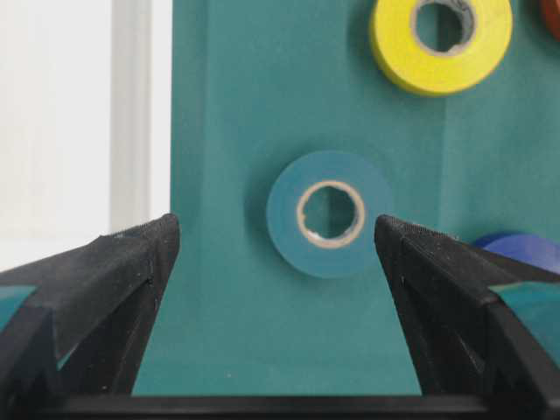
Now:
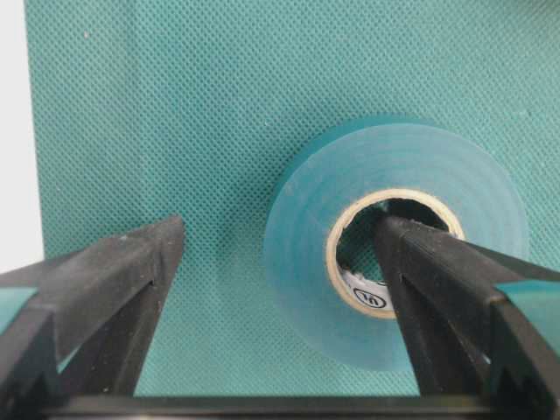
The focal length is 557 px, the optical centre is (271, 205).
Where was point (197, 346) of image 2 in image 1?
[230, 276]
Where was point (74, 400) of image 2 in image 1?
on the gripper
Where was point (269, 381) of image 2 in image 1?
[269, 297]
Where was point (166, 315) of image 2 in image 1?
[215, 258]
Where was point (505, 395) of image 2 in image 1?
on the gripper
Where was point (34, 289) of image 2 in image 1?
on the gripper
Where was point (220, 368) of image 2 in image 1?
[243, 289]
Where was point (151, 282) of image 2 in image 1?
on the gripper
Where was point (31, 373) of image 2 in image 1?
on the gripper
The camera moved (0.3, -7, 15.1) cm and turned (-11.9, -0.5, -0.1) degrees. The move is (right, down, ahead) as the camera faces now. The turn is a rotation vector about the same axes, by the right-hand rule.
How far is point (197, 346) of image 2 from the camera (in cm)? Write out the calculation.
In image 1: (230, 276)
Lens distortion: small
Without the rotation = (230, 276) rotated by (11.9, 0.5, 0.1) degrees = (235, 160)
Parallax in y = 160 − 346 = -186 px
Pixels from centre = 160 − 205 = -45 px
Depth = (focal length × move down − pixels from centre × move ahead) ÷ parallax = (557 × (-7) − (-45) × 15.1) ÷ (-186) = (-3899 − (-679.5)) ÷ (-186) = -3219.5 ÷ (-186) = 17.3 cm
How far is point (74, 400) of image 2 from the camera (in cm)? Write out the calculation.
In image 1: it moves with the camera, so can't triangulate
Depth ≈ 9.1 cm
